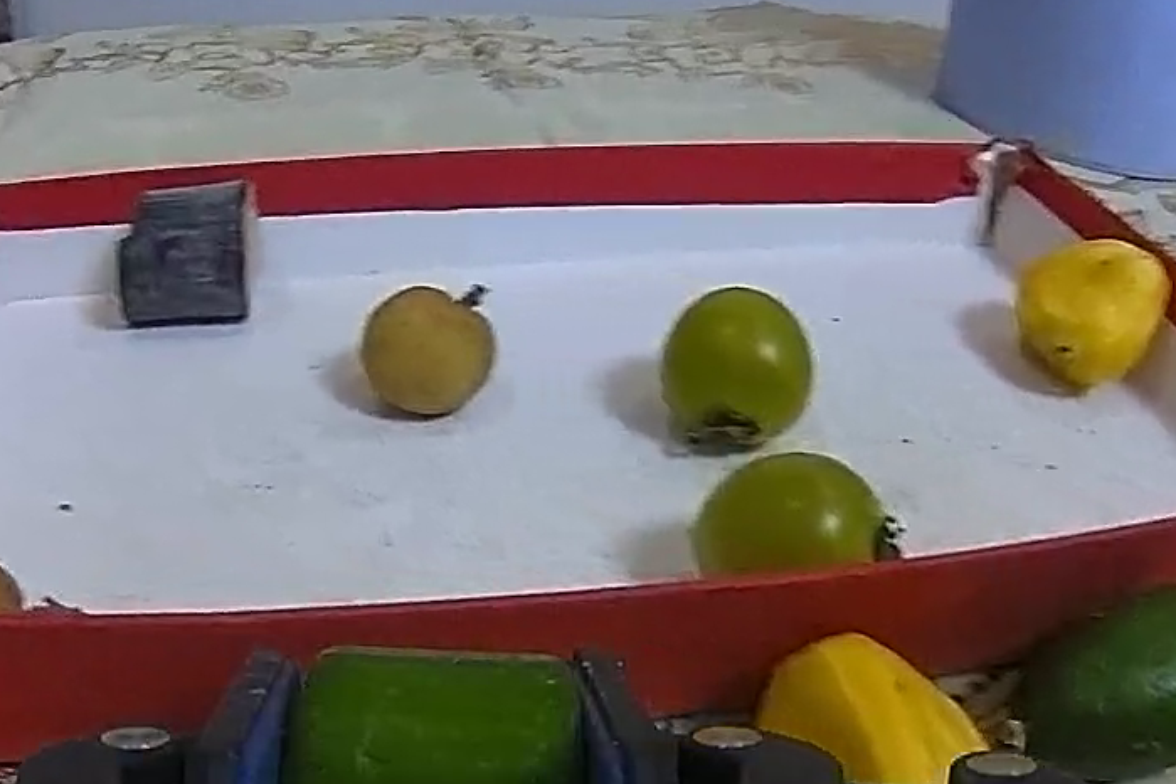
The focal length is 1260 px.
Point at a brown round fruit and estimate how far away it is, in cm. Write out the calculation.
Pixel: (424, 354)
Edges: (357, 352), (497, 352)
Apparent size = 497 − 357 = 140 px
Real size ≈ 3.1 cm
Depth = focal length × real size / apparent size = 1260 × 3.1 / 140 = 27.9 cm
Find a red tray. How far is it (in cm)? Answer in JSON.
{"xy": [160, 670], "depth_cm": 18.4}
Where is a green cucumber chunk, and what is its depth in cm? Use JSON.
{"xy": [429, 771], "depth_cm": 12.7}
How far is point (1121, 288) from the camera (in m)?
0.296
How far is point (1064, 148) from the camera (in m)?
0.491
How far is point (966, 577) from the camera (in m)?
0.194
